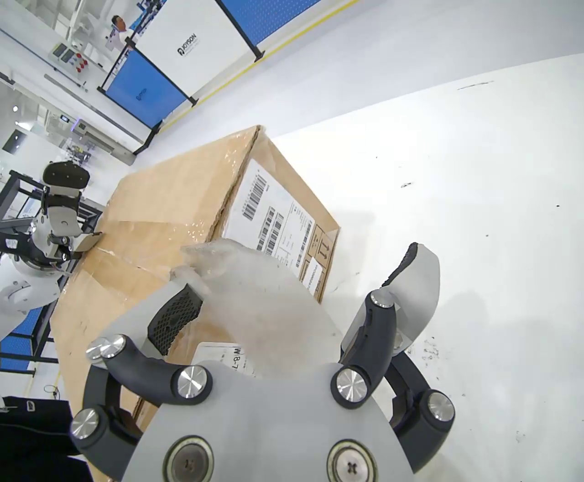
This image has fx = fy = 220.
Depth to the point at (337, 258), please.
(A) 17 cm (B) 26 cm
B
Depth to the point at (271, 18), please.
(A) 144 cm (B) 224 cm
B
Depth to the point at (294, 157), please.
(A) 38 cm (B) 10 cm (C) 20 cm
A
